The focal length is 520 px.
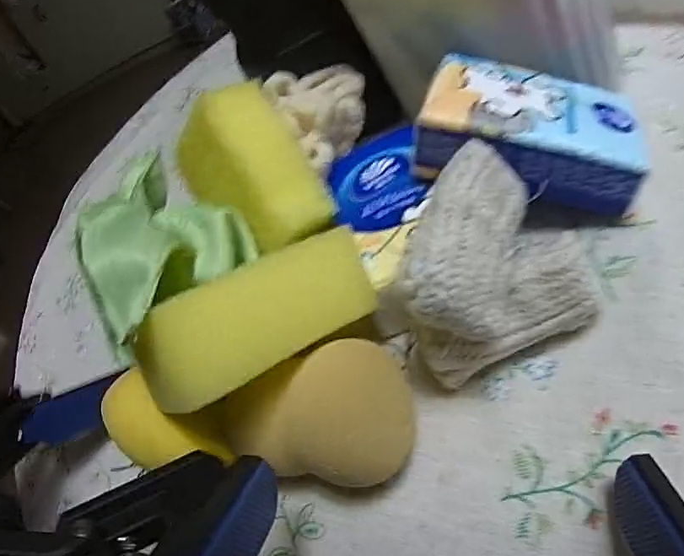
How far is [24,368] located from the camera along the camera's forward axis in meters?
0.285

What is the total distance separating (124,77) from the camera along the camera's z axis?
2.847 metres

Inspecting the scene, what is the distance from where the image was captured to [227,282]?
121mm

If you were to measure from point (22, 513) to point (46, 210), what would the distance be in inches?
85.93

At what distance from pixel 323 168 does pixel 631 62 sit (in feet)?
0.512

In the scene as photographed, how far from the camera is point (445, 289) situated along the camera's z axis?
0.382 feet

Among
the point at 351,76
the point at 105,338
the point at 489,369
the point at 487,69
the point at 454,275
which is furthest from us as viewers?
the point at 105,338

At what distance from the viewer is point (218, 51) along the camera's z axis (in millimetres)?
487

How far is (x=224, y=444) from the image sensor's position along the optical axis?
149 mm

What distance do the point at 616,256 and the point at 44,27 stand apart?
13.184 ft

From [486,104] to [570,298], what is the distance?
2.59 inches

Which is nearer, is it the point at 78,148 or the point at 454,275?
the point at 454,275

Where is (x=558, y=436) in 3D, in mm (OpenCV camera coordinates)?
(56, 42, 123)

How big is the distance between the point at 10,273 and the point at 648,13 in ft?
7.368

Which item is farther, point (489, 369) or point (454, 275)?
point (489, 369)

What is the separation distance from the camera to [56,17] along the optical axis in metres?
2.802

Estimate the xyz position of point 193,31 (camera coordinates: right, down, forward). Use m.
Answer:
(-0.807, -1.259, 2.383)

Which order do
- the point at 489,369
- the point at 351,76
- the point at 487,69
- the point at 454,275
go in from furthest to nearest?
1. the point at 351,76
2. the point at 487,69
3. the point at 489,369
4. the point at 454,275

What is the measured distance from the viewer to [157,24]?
8.512 ft

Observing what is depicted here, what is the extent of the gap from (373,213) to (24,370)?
25.5 centimetres

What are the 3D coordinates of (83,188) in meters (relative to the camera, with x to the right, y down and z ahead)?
(-0.232, -0.082, 0.416)

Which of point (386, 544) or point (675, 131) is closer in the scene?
point (386, 544)

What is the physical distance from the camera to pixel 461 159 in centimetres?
13.3
